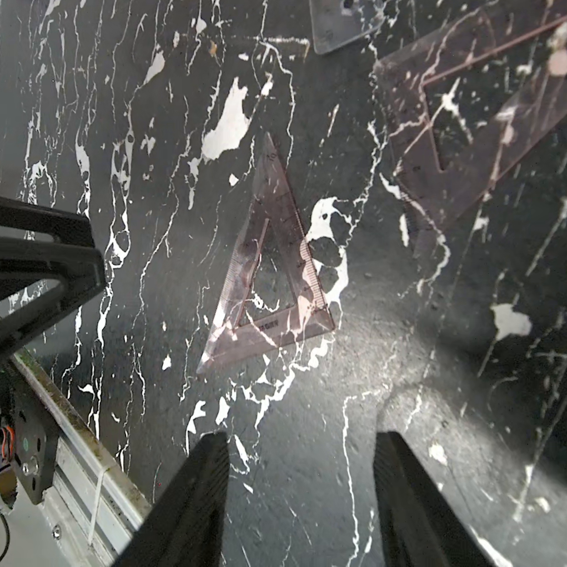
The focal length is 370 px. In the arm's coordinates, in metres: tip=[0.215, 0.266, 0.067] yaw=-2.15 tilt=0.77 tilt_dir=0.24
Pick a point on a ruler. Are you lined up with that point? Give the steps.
Ruler: at (241, 336)
Spot straight below the gripper: (390, 386)
Offset right in the image ≈ -0.076 m
Offset up in the image ≈ 0.007 m
Image right, in the arm's axes = (cos(yaw), sin(yaw)) = (cos(-2.15), sin(-2.15)) = (-0.547, -0.837)
Image up, in the arm's axes = (-sin(yaw), cos(yaw)) = (0.837, -0.547)
Move = offset right × image right + offset up × image up = -0.076 × (-0.547, -0.837) + 0.007 × (0.837, -0.547) = (0.047, 0.060) m
New position = tip + move = (0.215, 0.266) + (0.047, 0.060) = (0.262, 0.326) m
Distance to move = √(0.047² + 0.060²) = 0.076 m
Lined up (within 0.02 m)? 0.076 ≥ 0.02, so no
